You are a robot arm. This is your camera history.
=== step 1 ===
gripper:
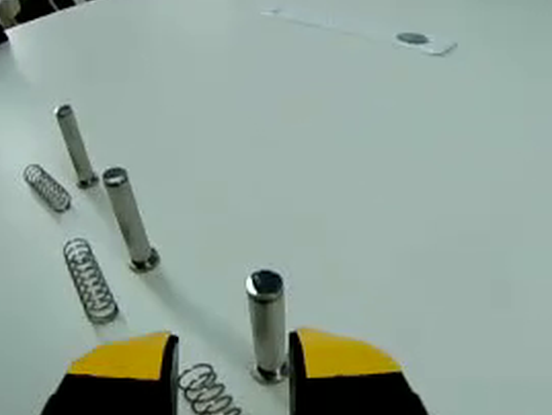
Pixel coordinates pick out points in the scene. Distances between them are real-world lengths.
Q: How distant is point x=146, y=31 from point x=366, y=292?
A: 50.5 centimeters
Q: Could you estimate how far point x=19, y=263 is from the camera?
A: 21.6 centimeters
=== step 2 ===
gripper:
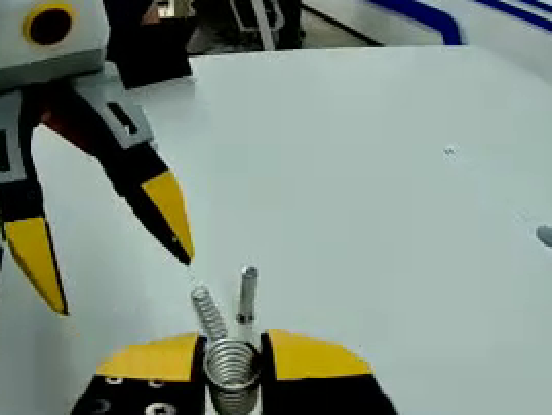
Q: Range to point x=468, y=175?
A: 57.1 centimeters
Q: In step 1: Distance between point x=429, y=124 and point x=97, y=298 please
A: 25.6 centimeters
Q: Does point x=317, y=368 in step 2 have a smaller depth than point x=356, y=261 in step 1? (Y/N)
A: Y
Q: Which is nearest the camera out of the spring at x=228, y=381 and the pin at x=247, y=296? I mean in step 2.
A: the spring
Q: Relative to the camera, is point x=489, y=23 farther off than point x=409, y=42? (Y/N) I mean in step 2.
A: N
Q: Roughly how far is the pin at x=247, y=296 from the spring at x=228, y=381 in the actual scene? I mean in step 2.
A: 23.2 centimeters
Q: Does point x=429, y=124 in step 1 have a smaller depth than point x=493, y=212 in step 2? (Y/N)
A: Y
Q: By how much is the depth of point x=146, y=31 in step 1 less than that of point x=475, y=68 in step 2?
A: 42.3 centimeters
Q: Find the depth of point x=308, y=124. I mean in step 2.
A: 65.8 centimeters
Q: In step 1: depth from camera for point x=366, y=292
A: 19.9 centimeters
